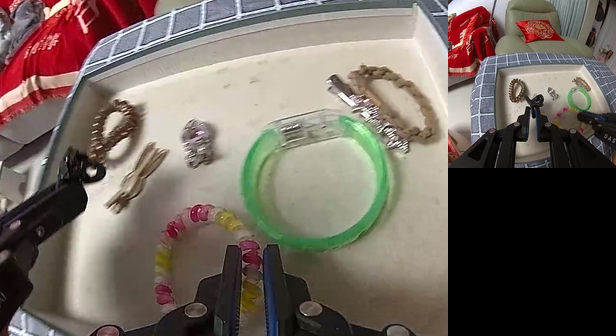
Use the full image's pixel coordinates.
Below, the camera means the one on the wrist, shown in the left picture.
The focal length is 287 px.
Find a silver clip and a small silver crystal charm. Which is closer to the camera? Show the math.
Silver clip: at (368, 110), depth ≈ 15.0 cm
Small silver crystal charm: at (197, 142), depth ≈ 17.5 cm
Depths: 15.0 < 17.5
Answer: silver clip
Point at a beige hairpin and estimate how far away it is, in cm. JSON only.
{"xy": [138, 175], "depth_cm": 18.6}
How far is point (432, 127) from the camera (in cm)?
13.7
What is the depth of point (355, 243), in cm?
13.1
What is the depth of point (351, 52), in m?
0.180
